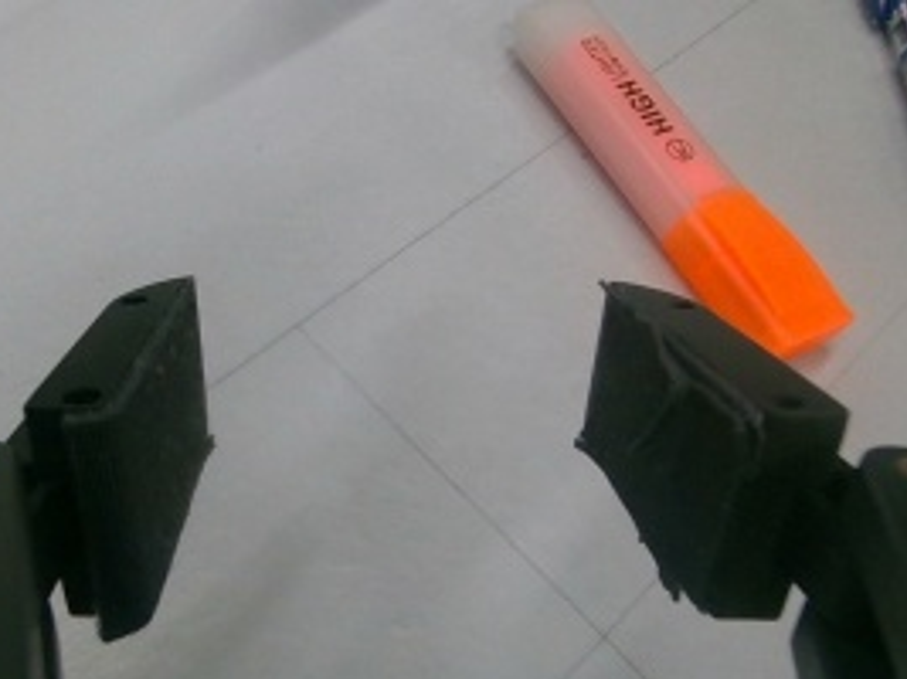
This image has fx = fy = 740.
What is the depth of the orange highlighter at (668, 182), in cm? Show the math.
Actual span ≈ 2.3 cm
Opposite edges: (635, 212), (709, 147)
Apparent span = √((709 - 635)² + (212 - 147)²) = 98 px
Distance from the camera = focal length × actual span / apparent span = 740 × 2.3 / 98 = 17.4 cm
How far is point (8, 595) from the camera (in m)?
0.061
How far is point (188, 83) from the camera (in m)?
0.203
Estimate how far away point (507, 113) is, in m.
0.203
